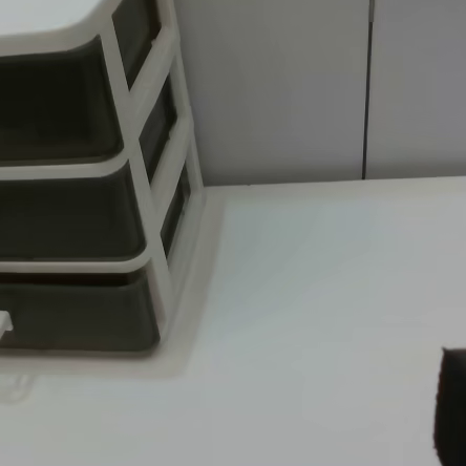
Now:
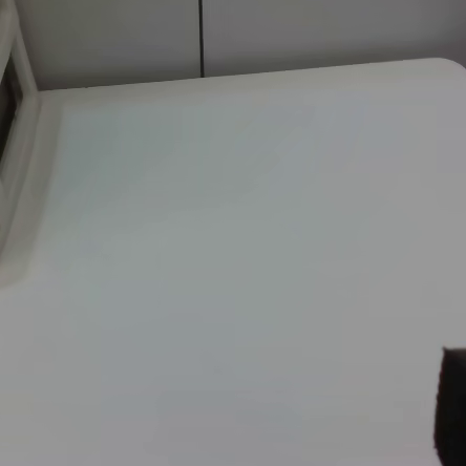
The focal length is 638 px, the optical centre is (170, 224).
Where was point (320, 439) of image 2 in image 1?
out of view
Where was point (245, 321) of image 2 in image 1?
[408, 446]
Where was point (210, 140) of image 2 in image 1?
[372, 245]
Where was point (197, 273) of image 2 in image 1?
[357, 387]
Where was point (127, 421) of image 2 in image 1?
out of view
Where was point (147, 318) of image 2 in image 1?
[304, 429]
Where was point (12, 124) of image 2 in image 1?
[180, 219]
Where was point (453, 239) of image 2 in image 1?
out of view
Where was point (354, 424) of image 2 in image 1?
out of view
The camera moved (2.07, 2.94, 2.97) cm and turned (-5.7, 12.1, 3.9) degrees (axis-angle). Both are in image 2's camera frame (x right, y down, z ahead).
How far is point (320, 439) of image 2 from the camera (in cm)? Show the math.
Same point in image 1: out of view, so can't triangulate
Depth ≈ 39.3 cm
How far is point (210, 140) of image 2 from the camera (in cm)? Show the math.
Same point in image 1: (372, 245)
Lens distortion: small
Corrected for the turn = (372, 245) rotated by (5.7, -12.1, -3.9) degrees = (230, 173)
Shift in y = 173 − 140 = 33 px
Pixels from centre = 173 − 224 = -51 px
Depth = (focal length × move down − pixels from centre × move ahead) / shift = (638 × 2.94 − (-51) × 2.97) / 33 = (1875.72 − (-151.47)) / 33 = 2027.19 / 33 = 61.4 cm
